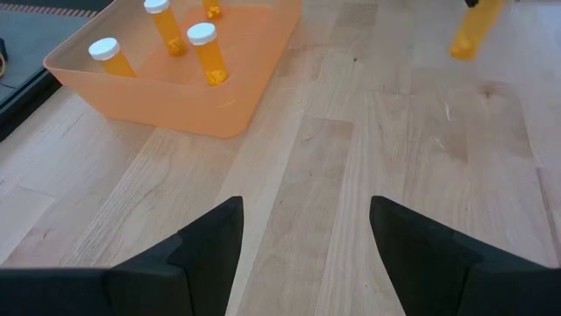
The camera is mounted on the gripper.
Input: If the orange bin at pixel (168, 99) were nudged toward the picture's centre line, which way would it travel, right or left?
Output: Right
Input: Would denying that the narrower bottle at pixel (103, 51) is to the left of the white cap at pixel (202, 32) be a mistake?
Output: Yes
